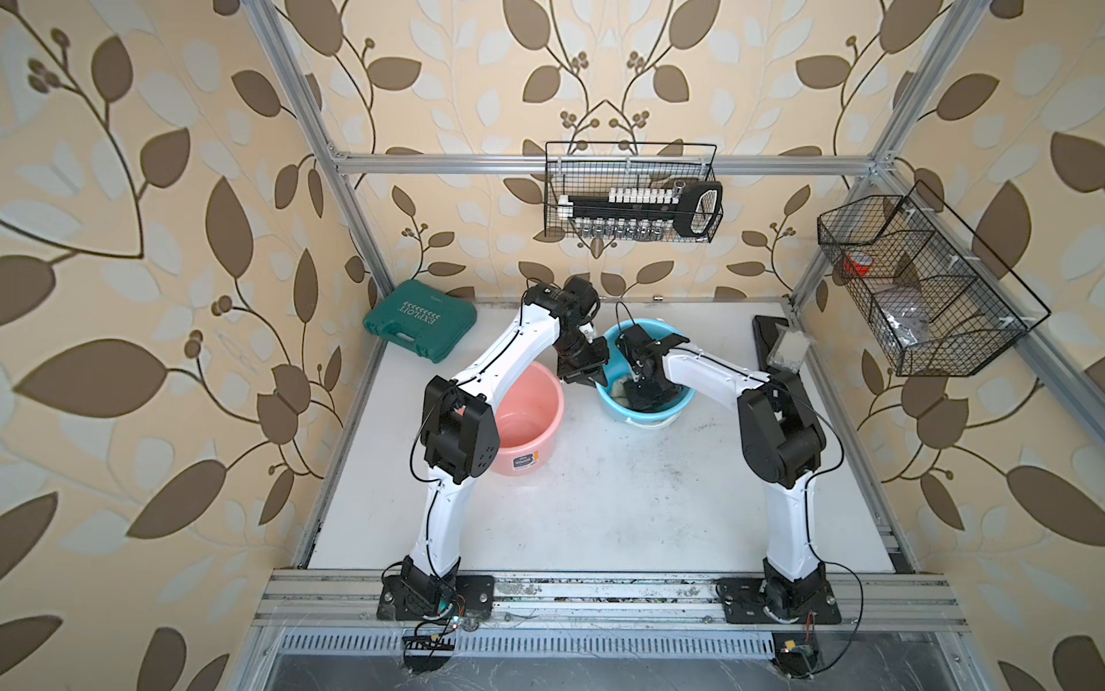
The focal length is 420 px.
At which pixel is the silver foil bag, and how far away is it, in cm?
(910, 323), 73.5 cm
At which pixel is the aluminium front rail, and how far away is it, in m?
(289, 602), 0.761 m
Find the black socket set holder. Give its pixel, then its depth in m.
(619, 212), 0.857 m
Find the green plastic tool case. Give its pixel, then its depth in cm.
(430, 319), 111.6 cm
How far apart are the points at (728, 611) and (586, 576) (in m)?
0.252
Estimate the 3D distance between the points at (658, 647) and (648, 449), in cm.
35.8
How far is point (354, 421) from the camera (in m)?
1.037
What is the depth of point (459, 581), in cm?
75.9
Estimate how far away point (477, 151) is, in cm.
92.8
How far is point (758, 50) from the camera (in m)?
0.785
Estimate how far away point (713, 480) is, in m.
0.897
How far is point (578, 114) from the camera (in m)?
0.871
